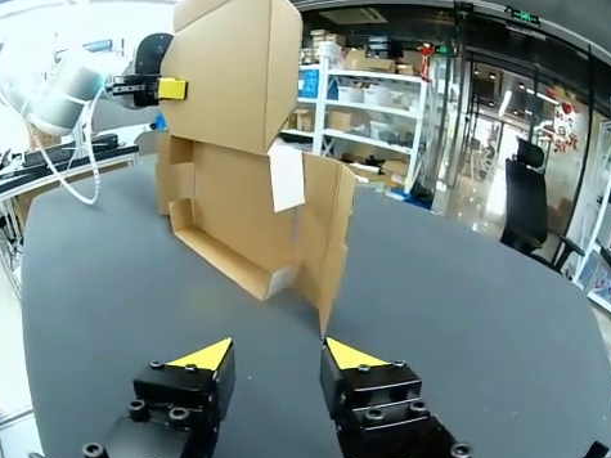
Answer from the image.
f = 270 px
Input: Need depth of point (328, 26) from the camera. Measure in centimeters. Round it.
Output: 362 cm.
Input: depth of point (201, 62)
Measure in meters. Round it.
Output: 0.22 m.
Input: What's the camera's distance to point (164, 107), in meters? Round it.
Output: 0.29 m.
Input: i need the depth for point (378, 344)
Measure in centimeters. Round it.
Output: 21 cm.
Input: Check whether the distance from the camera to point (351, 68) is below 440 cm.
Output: Yes.
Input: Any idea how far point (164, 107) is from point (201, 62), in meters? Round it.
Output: 0.11 m.
